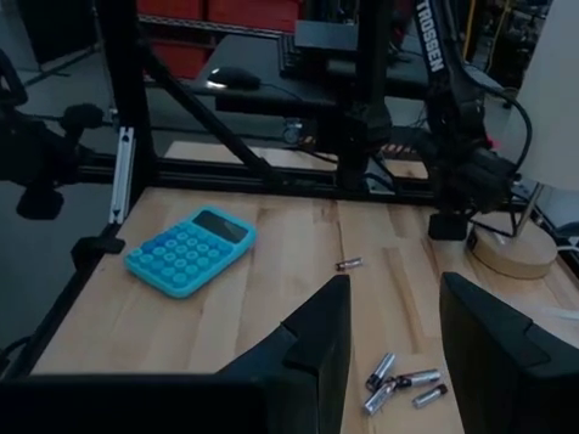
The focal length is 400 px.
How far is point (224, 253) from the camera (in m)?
0.542
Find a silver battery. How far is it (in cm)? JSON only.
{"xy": [374, 403], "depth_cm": 41.0}
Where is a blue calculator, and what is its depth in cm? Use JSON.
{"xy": [176, 261], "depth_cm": 51.0}
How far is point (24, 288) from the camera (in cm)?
145.9
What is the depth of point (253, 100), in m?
0.951
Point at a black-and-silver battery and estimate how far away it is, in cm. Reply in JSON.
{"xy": [378, 375], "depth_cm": 43.5}
